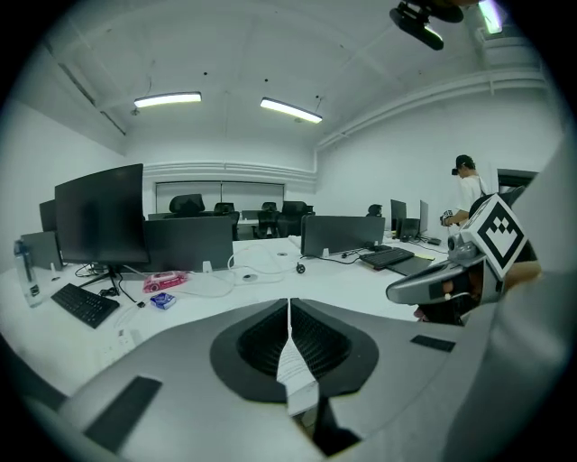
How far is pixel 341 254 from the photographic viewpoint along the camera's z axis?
0.856 meters

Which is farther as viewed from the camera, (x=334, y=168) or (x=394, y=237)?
(x=334, y=168)

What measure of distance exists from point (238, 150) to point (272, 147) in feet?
2.841

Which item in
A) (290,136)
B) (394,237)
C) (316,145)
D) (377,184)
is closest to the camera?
(394,237)

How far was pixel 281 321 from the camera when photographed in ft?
0.287

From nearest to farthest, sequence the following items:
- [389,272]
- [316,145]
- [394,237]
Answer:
1. [389,272]
2. [394,237]
3. [316,145]

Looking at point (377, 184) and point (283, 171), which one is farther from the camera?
point (283, 171)

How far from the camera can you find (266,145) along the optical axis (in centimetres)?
306.5

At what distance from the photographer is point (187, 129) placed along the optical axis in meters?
2.250

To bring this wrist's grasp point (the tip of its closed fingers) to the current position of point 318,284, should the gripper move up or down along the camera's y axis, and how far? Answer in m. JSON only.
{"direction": "down", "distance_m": 0.157}

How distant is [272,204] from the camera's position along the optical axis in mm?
2969

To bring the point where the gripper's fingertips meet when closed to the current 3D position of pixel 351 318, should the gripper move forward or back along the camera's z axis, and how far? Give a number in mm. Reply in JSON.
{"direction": "back", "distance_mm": 44}

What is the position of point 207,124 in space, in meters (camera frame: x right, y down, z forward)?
(-1.822, -2.460, 2.406)

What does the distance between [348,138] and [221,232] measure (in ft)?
11.738

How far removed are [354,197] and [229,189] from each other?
3.158 m

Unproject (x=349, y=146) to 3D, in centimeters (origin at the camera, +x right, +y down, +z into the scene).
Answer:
(147.8, -200.2, 274.6)

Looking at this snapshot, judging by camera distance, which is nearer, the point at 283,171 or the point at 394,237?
the point at 394,237

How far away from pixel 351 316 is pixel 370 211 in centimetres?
238.3

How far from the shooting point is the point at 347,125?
2472 mm

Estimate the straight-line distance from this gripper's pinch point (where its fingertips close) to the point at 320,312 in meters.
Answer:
0.034

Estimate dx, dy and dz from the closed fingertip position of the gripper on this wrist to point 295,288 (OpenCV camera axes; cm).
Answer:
(2.4, 15.8, 37.1)

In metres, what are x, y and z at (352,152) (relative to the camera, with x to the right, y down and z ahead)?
(1.502, -1.805, 2.704)

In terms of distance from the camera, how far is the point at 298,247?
1.032 m

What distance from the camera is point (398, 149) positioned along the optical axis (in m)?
1.770

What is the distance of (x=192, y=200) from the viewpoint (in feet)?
3.678

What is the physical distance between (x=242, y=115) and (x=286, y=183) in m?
2.128

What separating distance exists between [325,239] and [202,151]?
3334 mm
